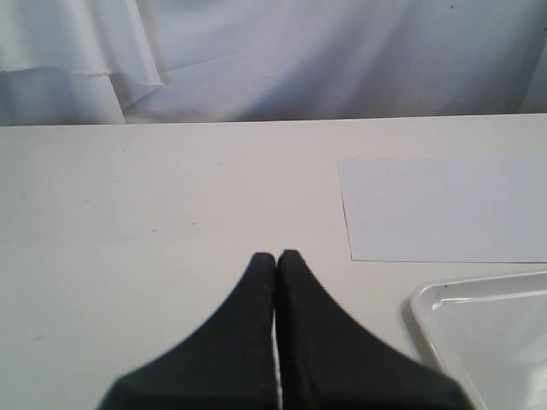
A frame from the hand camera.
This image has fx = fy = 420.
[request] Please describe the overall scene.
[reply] A dark gripper extends from the bottom of the view over a mostly empty white table. A flat, pale sheet and part of a light-coloured tray with rounded corners lie on the right side. Pale, draped fabric or sheeting hangs behind the table.
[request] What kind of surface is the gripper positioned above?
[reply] The gripper is above a smooth, flat, white tabletop.
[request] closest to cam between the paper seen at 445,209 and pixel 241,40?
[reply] the paper seen at 445,209
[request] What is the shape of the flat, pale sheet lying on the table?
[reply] The visible part of the sheet is rectangular.
